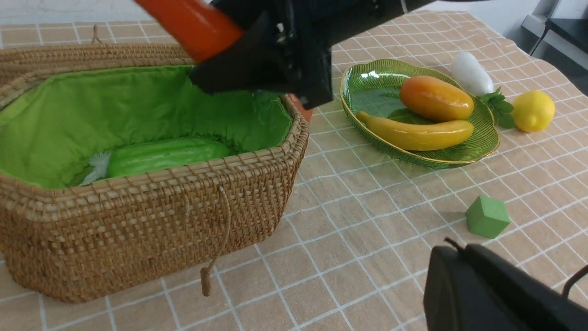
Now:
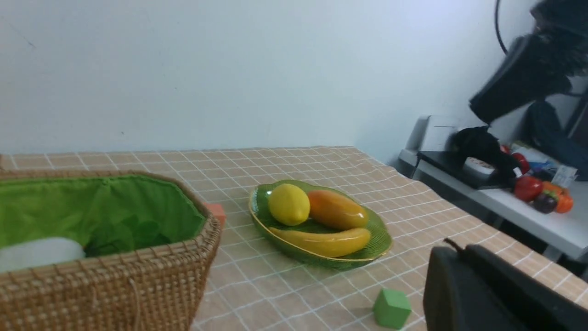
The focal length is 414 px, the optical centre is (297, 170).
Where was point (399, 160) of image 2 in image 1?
[522, 28]
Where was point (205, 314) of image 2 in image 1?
[293, 207]
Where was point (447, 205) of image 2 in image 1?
[572, 92]
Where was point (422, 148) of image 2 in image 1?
[554, 14]
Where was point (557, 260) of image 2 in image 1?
out of view
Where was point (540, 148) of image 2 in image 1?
out of view
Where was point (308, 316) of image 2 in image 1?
[396, 216]
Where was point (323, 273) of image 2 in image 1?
[415, 170]
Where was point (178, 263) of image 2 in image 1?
[265, 171]
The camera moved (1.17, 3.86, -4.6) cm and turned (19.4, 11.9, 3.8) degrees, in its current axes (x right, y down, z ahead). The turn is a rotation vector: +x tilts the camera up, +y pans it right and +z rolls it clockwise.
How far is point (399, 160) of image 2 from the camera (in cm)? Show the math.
In image 1: (522, 28)
Lens distortion: small
Corrected for the turn = (522, 28) rotated by (-19.4, -11.9, -3.8) degrees = (407, 169)
Shift in y = 169 - 160 = 9 px, too small to triangulate
Depth by eye ≈ 149.3 cm
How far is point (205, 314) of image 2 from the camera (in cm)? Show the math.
In image 1: (293, 207)
Lens distortion: small
Corrected for the turn = (293, 207) rotated by (-19.4, -11.9, -3.8) degrees = (208, 365)
Shift in y = 365 - 314 = 51 px
Pixels from centre = 365 - 170 = 195 px
Depth = (focal length · move down - pixels from centre · move ahead) / shift = (414 · 3.86 - 195 · (-4.6)) / 51 = (1598.04 - (-897)) / 51 = 2495.04 / 51 = 48.9 cm
